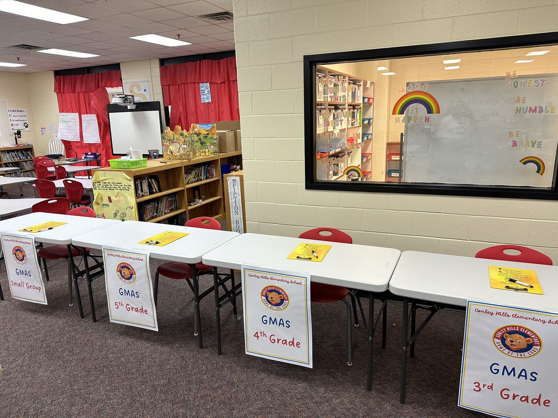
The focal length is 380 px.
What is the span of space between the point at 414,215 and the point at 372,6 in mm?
1584

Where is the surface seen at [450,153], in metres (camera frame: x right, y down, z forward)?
(1.31, -0.43, 2.90)

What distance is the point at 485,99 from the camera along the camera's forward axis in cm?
272

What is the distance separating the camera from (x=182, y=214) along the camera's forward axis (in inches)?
205

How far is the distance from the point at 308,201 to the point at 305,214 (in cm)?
12

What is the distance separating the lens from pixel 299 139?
10.5 ft

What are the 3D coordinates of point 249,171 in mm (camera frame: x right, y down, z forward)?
(-268, -350, 3494)

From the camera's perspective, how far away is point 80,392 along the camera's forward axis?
7.17 ft

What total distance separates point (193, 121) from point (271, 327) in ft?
23.0

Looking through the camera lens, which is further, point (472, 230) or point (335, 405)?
point (472, 230)

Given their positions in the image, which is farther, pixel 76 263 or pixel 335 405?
pixel 76 263

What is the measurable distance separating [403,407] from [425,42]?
2.35 meters

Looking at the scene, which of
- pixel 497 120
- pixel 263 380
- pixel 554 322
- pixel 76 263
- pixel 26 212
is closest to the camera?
pixel 554 322

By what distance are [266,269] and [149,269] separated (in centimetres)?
82

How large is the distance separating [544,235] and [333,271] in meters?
1.73

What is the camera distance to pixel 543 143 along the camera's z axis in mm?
2645

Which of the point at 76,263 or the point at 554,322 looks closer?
the point at 554,322

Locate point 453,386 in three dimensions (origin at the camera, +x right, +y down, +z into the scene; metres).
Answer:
(1.00, 1.01, 2.16)

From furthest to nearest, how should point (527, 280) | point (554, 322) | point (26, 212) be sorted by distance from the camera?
point (26, 212)
point (527, 280)
point (554, 322)

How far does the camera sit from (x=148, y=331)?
2811mm

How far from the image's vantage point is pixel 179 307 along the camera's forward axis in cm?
319

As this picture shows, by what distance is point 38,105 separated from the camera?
1026 cm

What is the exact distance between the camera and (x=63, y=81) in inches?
376
